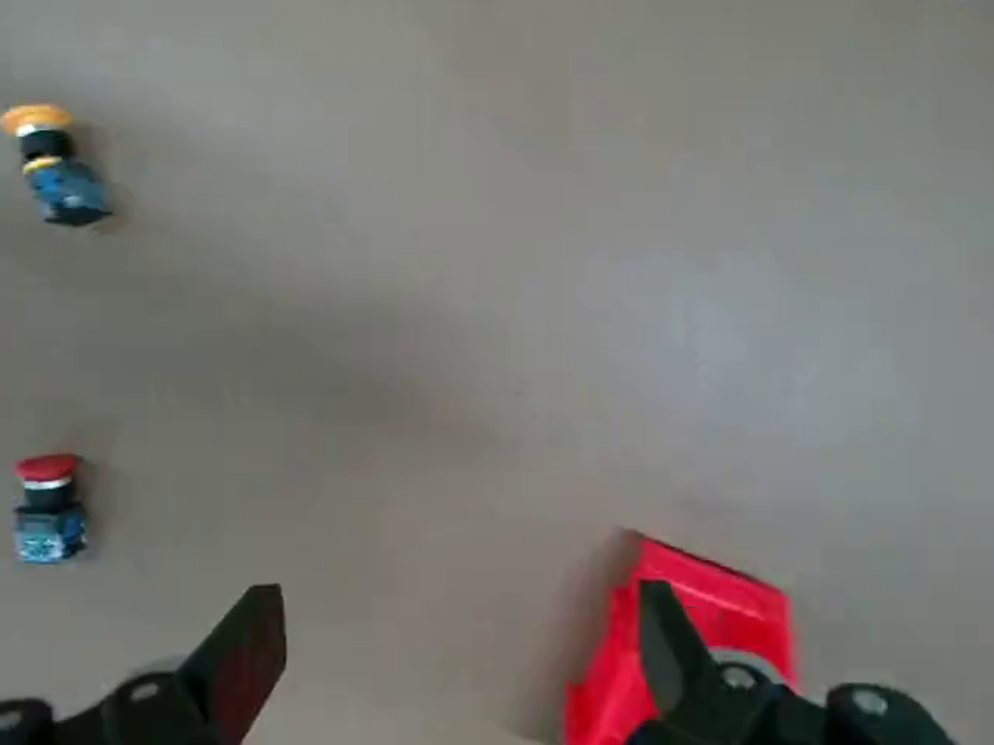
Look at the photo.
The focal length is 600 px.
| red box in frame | yes |
